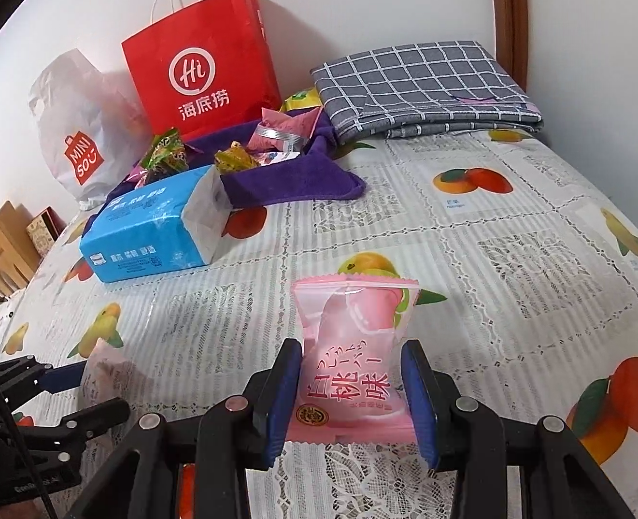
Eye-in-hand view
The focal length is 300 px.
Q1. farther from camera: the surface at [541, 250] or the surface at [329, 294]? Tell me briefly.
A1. The surface at [541, 250].

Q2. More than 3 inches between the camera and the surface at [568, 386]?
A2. yes

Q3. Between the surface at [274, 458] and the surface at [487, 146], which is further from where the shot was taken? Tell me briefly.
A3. The surface at [487, 146] is the farther one.

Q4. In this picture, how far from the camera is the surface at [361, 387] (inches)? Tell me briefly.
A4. Maybe 3.7 inches.

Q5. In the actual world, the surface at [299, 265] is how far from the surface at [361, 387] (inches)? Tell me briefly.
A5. Approximately 5.4 inches.

